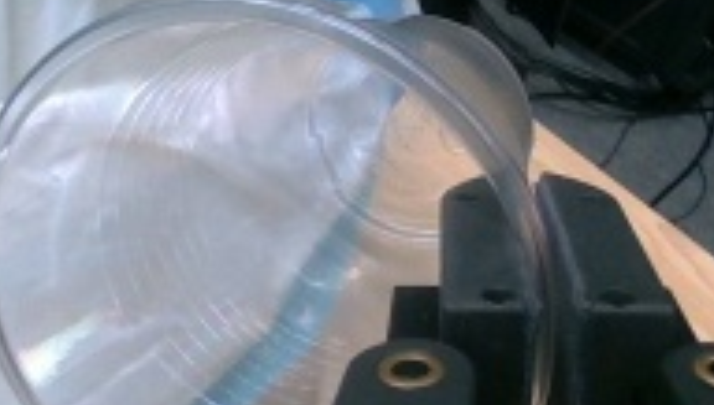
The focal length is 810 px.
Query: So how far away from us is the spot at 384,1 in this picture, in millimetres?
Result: ~255mm
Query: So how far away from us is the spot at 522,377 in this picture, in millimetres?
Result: ~80mm
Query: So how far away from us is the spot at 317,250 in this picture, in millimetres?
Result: ~170mm
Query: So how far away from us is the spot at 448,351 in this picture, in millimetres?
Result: ~75mm
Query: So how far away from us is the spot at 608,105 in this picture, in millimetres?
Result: ~1776mm
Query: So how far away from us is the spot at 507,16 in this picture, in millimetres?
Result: ~1889mm
